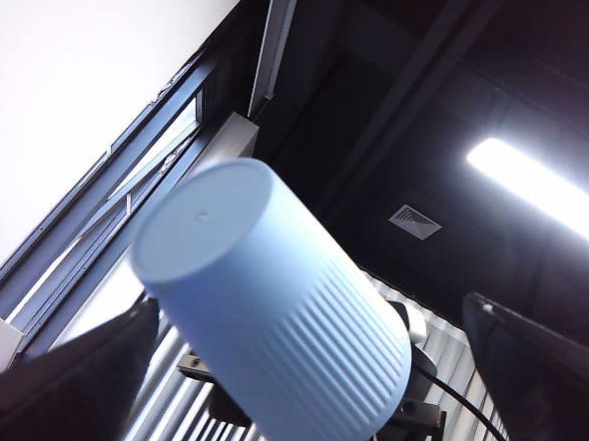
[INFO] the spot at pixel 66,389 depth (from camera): 0.09 m
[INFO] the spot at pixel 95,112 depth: 1.37 m
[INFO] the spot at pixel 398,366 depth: 0.15 m
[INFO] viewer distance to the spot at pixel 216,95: 3.15 m
